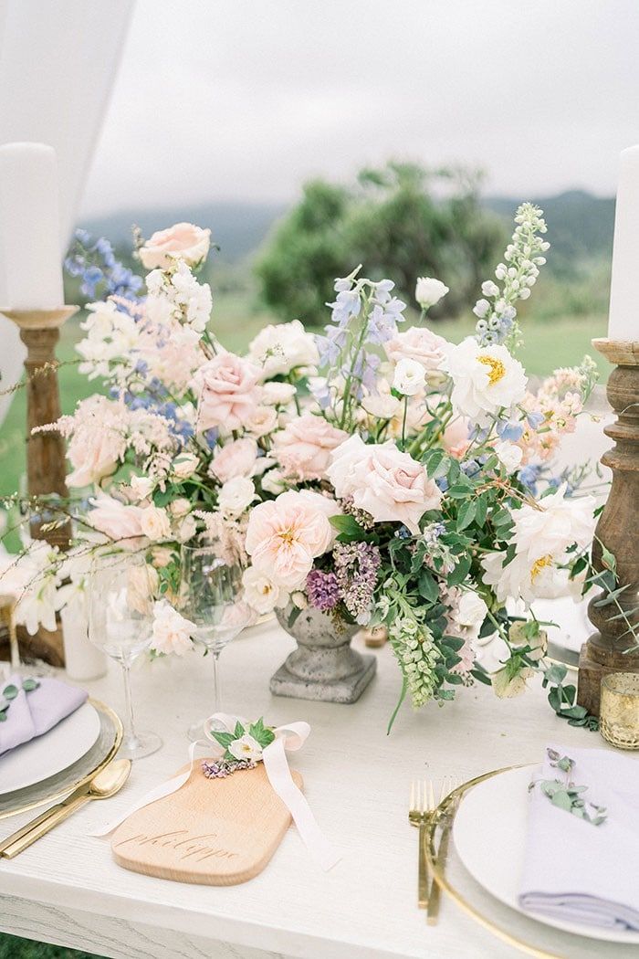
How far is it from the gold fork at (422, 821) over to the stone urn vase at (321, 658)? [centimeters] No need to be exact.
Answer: 28cm.
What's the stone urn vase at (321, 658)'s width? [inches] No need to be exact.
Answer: 5in.
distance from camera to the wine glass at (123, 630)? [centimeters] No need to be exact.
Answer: 125cm.
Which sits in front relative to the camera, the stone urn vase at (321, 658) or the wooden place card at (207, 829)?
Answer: The wooden place card.
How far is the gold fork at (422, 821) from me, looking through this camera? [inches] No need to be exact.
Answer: 44in.
